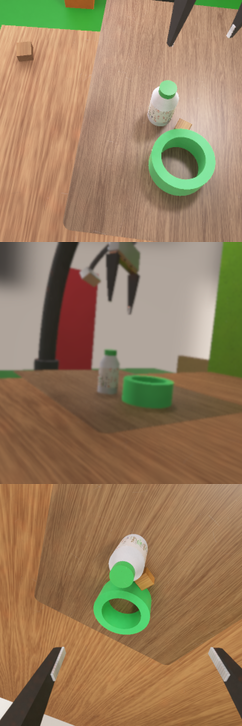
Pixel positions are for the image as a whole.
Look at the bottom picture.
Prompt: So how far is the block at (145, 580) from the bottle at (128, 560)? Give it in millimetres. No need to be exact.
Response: 85

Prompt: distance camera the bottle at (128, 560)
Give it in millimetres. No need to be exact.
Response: 192

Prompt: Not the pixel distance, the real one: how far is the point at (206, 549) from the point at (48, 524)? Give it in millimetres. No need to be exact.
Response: 264

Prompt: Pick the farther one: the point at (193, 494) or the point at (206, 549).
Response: point at (206, 549)

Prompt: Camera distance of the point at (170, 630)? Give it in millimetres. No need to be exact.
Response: 363

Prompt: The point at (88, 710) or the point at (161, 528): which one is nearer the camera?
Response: point at (161, 528)

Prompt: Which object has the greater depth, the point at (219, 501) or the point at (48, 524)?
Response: point at (48, 524)

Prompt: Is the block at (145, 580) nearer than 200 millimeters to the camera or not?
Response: Nope

